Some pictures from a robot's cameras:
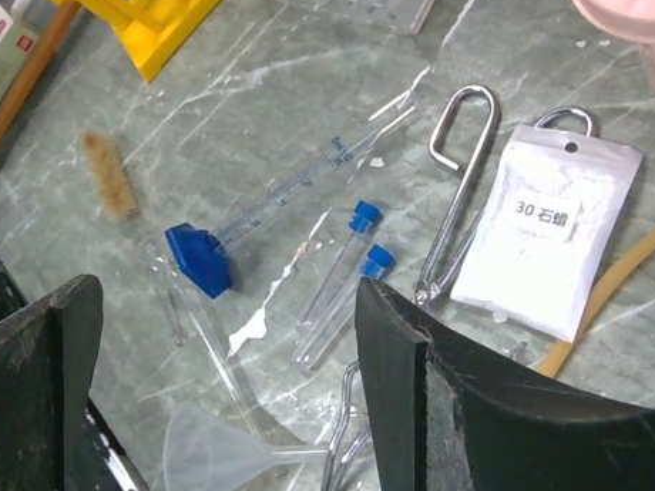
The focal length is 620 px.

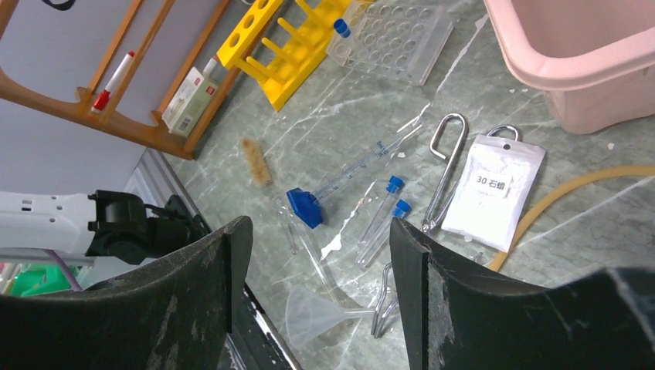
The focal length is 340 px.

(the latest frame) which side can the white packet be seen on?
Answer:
right
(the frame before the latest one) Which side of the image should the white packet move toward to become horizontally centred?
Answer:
left
